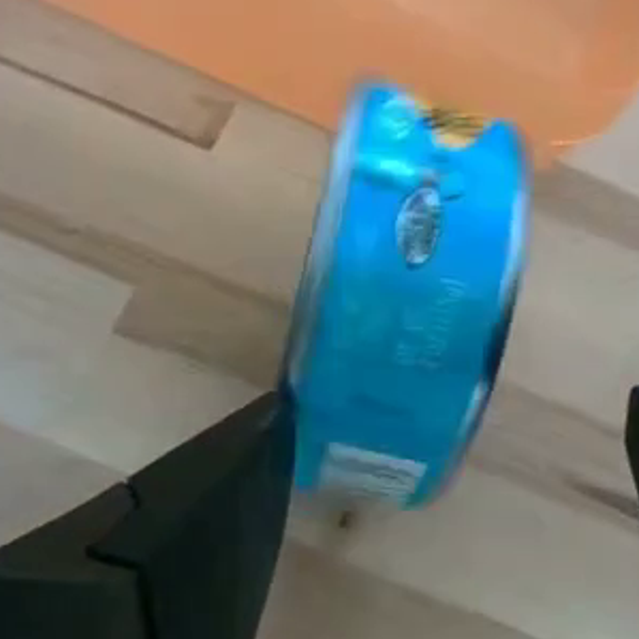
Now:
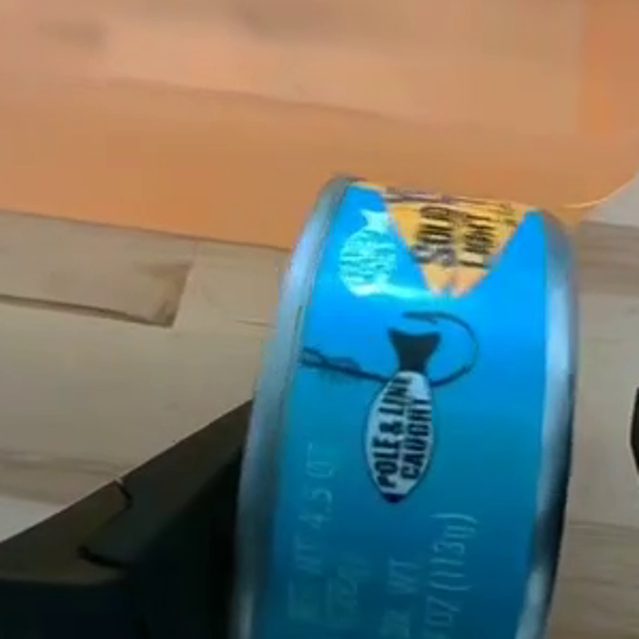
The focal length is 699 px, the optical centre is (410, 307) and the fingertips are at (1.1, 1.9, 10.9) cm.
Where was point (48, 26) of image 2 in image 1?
out of view
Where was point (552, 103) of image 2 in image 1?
[555, 57]
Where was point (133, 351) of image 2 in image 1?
[176, 161]
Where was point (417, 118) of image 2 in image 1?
[450, 36]
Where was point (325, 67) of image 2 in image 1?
out of view
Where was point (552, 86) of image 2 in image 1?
[558, 43]
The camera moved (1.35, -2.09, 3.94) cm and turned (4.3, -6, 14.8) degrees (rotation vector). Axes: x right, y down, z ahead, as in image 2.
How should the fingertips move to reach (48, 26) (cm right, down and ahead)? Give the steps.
In image 1: out of view, so can't triangulate
Estimated depth ≈ 20.1 cm
Right of the camera ≈ -10.5 cm
Down from the camera ≈ -8.2 cm
Offset = (right, down, depth) - fingertips = (-10.5, -8.2, 20.1) - (1.1, 1.9, 10.9) = (-11.6, -10.1, 9.2) cm
Would the fingertips close on that exact spot? no
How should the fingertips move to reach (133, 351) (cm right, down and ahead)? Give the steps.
In image 1: (176, 161)
Lens distortion: small
Without the rotation = (176, 161) rotated by (-4.3, 6, -14.8) degrees = (235, 271)
Disparity in x = 235 - 133 = 102 px
Pixels from centre = 235 - 410 = -175 px
Depth = (focal length * move right - pixels from centre * move ahead) / disparity = (699 * 1.35 - (-175) * 3.94) / 102 = (943.65 - (-689.5)) / 102 = 1633.15 / 102 = 16.0 cm
Right of the camera = (x - centre x) * depth / focal length = (133 - 410) * 16.0 / 699 = -6.3 cm
Down from the camera = (y - centre y) * depth / focal length = (351 - 307) * 16.0 / 699 = 1.0 cm
Offset = (right, down, depth) - fingertips = (-6.3, 1.0, 16.0) - (1.1, 1.9, 10.9) = (-7.4, -0.9, 5.1) cm
Would the fingertips close on that exact spot? no
